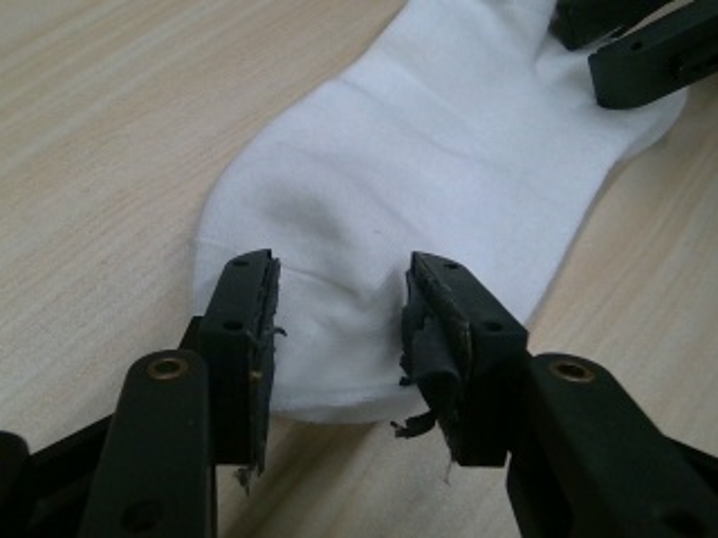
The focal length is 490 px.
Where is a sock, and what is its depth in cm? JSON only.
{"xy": [431, 169], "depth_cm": 13.2}
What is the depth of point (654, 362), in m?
0.126
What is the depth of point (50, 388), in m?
0.101
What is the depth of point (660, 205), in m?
0.154
